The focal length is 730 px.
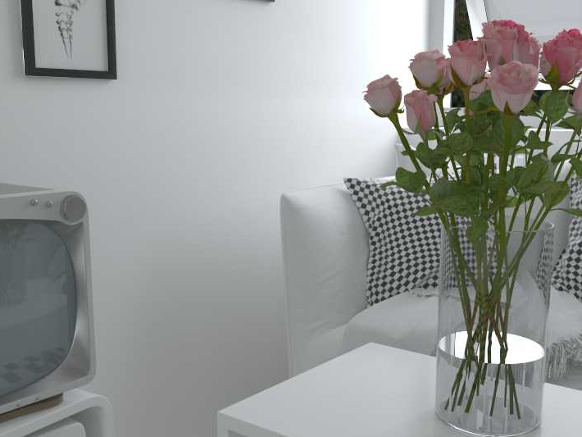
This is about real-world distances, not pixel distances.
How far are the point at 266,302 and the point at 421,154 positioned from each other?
51.7 inches

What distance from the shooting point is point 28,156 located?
1604 millimetres

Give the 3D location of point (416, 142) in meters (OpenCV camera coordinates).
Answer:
(0.49, -0.30, 2.86)

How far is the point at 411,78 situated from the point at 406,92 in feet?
0.21

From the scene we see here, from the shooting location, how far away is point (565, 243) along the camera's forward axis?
83.5 inches

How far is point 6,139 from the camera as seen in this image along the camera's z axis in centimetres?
156

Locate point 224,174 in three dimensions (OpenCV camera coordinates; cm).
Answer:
(-19, -13, 209)

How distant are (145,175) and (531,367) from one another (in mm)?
1141

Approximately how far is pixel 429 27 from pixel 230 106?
1196 millimetres

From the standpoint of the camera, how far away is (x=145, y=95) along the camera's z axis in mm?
1840

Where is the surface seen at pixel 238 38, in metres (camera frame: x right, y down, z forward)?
(-0.15, -0.51, 2.08)

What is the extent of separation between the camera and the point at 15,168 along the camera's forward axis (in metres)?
1.58

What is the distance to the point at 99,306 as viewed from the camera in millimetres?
1787

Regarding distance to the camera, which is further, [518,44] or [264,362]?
[264,362]

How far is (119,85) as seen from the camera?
1776 mm

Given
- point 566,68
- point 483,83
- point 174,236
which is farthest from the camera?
point 174,236

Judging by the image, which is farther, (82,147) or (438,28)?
(438,28)

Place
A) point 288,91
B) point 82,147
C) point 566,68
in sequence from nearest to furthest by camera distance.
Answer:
point 566,68, point 82,147, point 288,91

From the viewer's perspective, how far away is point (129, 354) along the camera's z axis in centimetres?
187

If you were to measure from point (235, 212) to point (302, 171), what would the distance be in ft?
1.09

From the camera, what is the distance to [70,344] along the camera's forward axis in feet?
4.24

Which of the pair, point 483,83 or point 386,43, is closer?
point 483,83

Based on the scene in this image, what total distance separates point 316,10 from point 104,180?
0.98 meters
